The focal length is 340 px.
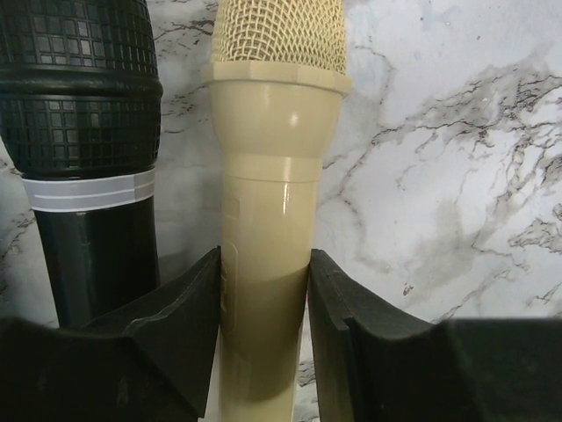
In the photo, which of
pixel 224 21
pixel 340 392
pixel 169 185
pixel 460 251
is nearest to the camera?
pixel 340 392

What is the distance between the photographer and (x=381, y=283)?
0.19 metres

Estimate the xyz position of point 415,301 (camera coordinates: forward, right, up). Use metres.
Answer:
(0.202, 0.078, -0.051)

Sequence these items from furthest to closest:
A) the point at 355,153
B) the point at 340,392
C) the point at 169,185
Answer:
the point at 355,153 → the point at 169,185 → the point at 340,392

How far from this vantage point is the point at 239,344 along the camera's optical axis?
0.12 m

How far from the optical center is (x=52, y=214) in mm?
95

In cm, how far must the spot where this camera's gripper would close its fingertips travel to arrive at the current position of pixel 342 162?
5.8

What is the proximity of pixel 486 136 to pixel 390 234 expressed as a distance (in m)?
0.08

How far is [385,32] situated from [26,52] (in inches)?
5.41

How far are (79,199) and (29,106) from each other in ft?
0.08

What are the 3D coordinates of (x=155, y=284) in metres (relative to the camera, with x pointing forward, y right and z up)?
(0.122, -0.045, -0.025)

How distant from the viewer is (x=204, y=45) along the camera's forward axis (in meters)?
0.13

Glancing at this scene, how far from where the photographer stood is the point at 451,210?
0.20 m

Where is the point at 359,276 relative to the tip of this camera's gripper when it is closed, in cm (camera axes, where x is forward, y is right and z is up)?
(3.4, 4.7, -1.4)

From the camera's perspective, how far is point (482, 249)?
0.21m

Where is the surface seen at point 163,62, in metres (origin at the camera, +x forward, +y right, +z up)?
(0.127, -0.044, 0.057)

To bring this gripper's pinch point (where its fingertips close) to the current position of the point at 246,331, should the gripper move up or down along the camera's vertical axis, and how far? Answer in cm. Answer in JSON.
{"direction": "down", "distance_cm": 2.2}

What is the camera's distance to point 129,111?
0.306ft

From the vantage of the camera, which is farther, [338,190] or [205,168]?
[338,190]

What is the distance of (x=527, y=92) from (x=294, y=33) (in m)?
0.17

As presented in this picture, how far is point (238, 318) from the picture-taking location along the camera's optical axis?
0.401 ft

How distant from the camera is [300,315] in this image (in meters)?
0.13

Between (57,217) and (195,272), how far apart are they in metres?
0.04

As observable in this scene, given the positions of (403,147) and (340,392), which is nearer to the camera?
(340,392)

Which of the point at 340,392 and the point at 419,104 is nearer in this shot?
the point at 340,392

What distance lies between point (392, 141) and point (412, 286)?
8.5 cm

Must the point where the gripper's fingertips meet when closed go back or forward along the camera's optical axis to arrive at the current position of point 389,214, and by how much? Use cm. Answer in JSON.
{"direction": "forward", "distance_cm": 3.1}
